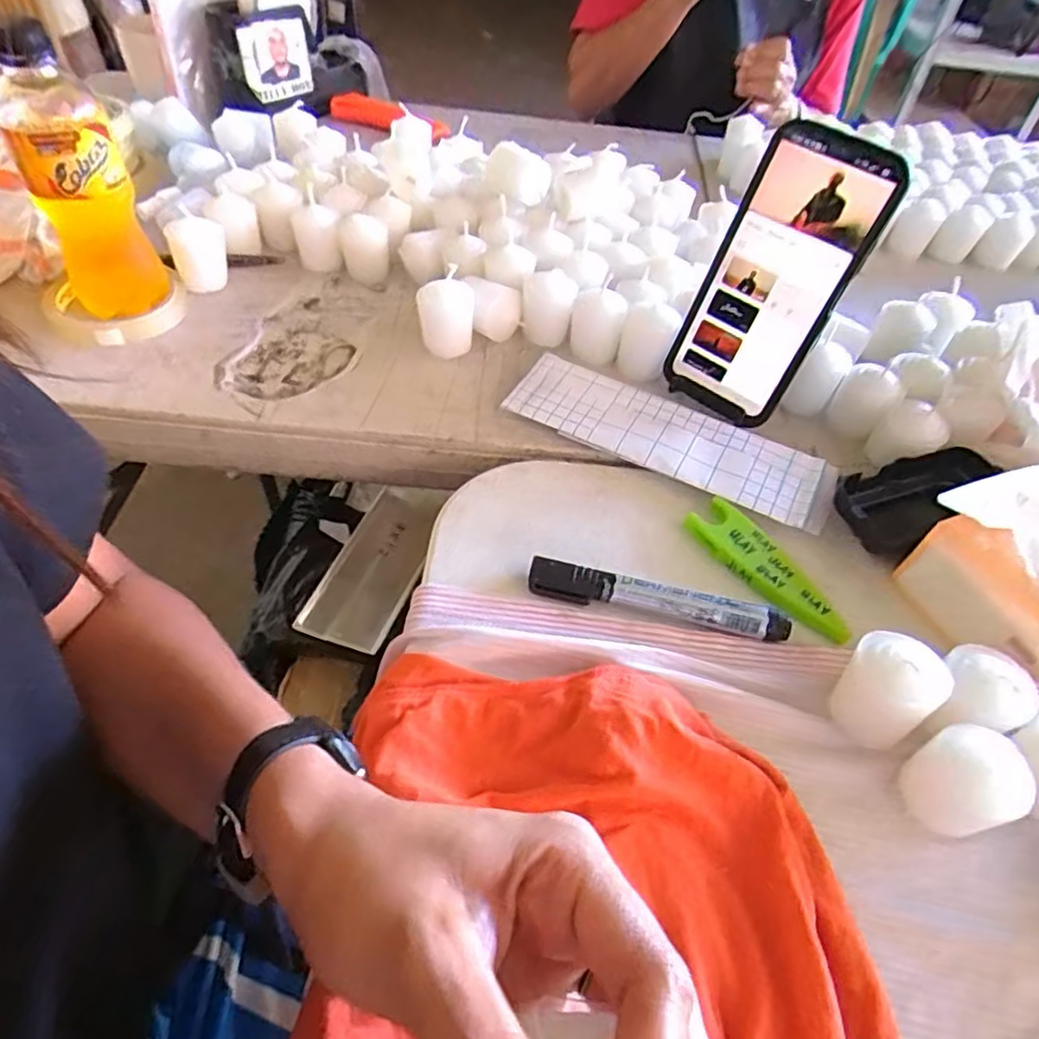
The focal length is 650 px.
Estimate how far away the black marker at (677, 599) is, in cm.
34.3
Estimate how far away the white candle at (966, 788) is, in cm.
27.8
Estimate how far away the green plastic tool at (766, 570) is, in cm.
36.5
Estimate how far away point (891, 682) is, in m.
0.283
